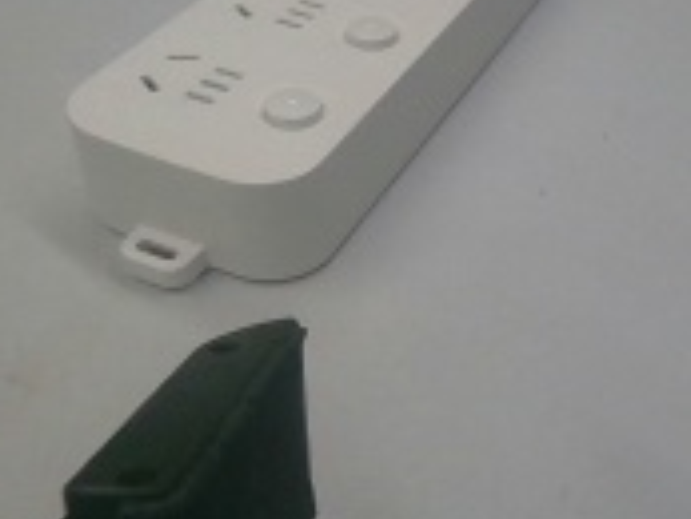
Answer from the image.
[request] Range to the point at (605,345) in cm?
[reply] 20.5 centimetres
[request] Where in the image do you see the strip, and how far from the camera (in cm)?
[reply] (321,61), 23.8 centimetres
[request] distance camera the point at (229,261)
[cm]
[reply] 21.9 centimetres
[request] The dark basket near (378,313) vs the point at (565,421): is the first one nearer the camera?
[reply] I don't see any dark basket in this image.
